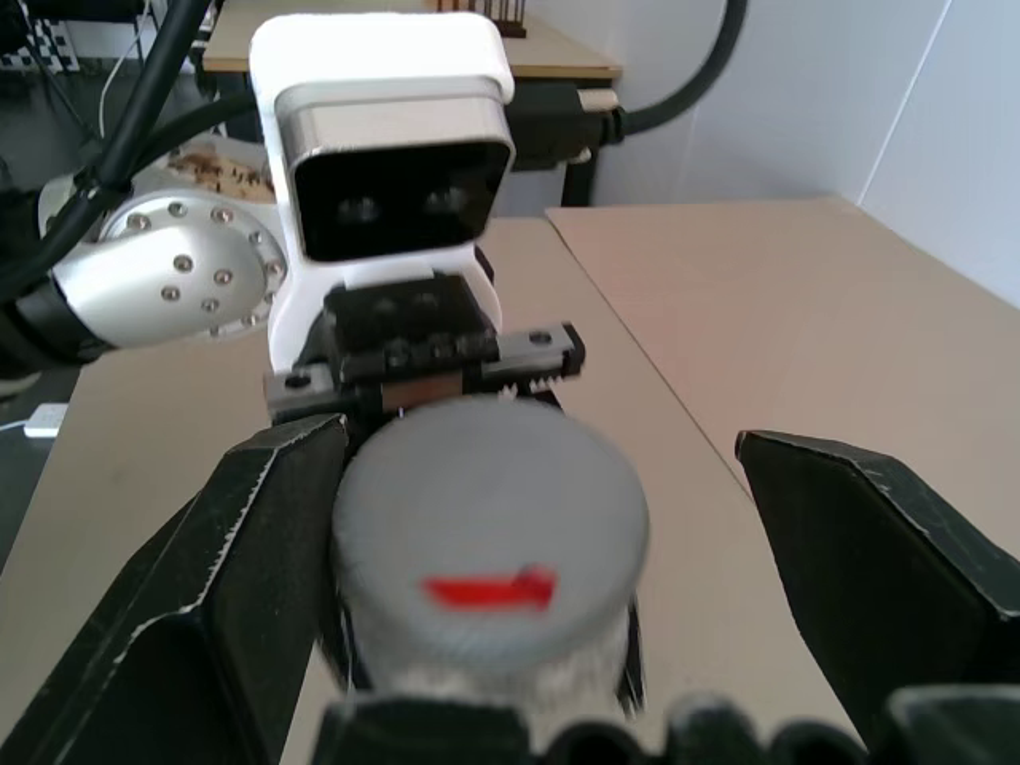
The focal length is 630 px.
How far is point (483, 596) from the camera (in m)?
0.087
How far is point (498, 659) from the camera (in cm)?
8.1
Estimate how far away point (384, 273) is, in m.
0.149
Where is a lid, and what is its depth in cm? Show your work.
Position in the image: (490, 509)
Endpoints: (337, 505), (643, 556)
Size in the image = sqrt((643 - 337)^2 + (556 - 505)^2) = 310 px
True size ≈ 4.8 cm
Depth = focal length * true size / size in the image = 630 * 4.8 / 310 = 9.8 cm
